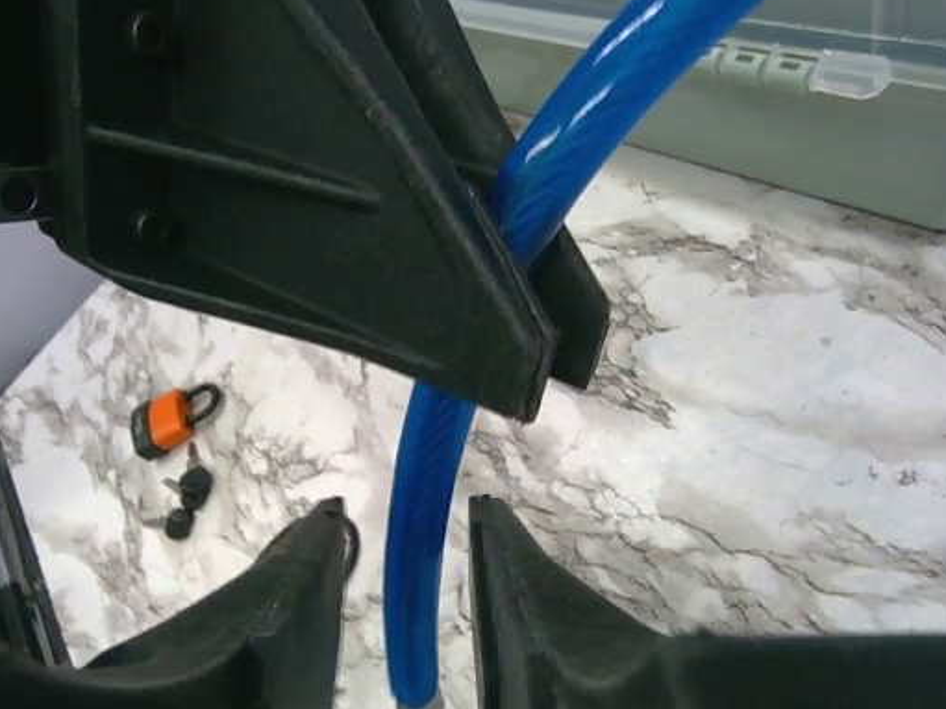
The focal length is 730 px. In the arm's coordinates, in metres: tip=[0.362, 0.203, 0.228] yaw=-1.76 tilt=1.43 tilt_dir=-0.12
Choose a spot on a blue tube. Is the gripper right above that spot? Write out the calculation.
Blue tube: at (684, 12)
Going straight down, the gripper lands at: (660, 689)
Error right in the picture: about 0.071 m
Error up in the picture: about 0.027 m
Picture right, in the arm's axes = (cos(yaw), sin(yaw)) = (cos(-1.76), sin(-1.76)) = (-0.188, -0.982)
Picture up, in the arm's axes = (-sin(yaw), cos(yaw)) = (0.982, -0.188)
Move = error right * picture right + error up * picture up = 0.071 * (-0.188, -0.982) + 0.027 * (0.982, -0.188) = (0.013, -0.075) m
Goal = tip + move = (0.362, 0.203) + (0.013, -0.075) = (0.375, 0.128) m
Distance to move = sqrt(0.013^2 + (-0.075)^2) = 0.076 m
Lined up (within 0.02 m)? 0.076 >= 0.02, so no
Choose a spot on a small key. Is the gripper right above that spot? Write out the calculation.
Small key: at (193, 487)
Going straight down, the gripper lands at: (660, 689)
Error right in the picture: about -0.294 m
Error up in the picture: about 0.160 m
Picture right, in the arm's axes = (cos(yaw), sin(yaw)) = (cos(-1.76), sin(-1.76)) = (-0.188, -0.982)
Picture up, in the arm's axes = (-sin(yaw), cos(yaw)) = (0.982, -0.188)
Move = error right * picture right + error up * picture up = -0.294 * (-0.188, -0.982) + 0.160 * (0.982, -0.188) = (0.212, 0.259) m
Goal = tip + move = (0.362, 0.203) + (0.212, 0.259) = (0.574, 0.462) m
Distance to move = sqrt(0.212^2 + 0.259^2) = 0.335 m
Lined up (within 0.02 m)? 0.335 >= 0.02, so no
